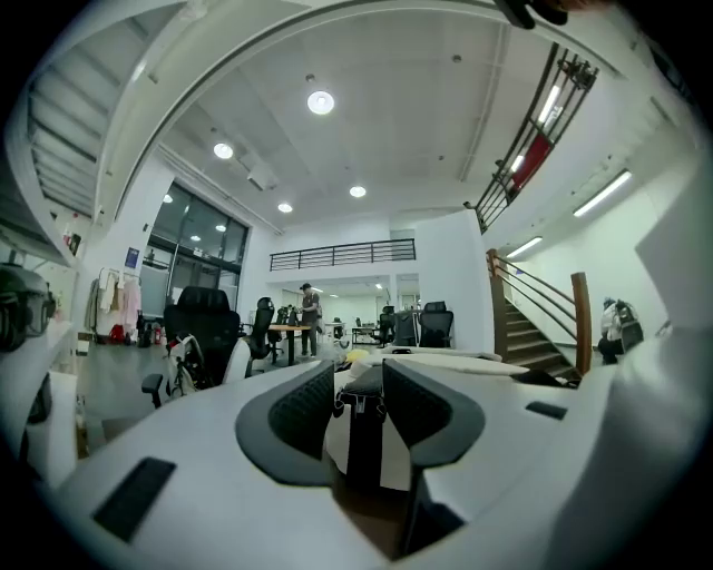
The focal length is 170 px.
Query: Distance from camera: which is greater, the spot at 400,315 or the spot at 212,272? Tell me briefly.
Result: That's the spot at 212,272.
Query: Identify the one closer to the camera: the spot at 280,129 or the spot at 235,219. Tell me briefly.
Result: It looks like the spot at 280,129 is nearer.
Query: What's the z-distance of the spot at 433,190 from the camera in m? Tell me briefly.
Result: 5.64 metres or so.
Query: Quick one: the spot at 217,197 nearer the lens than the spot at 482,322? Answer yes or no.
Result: No
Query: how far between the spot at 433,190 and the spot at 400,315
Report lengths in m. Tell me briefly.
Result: My estimate is 5.22 metres.
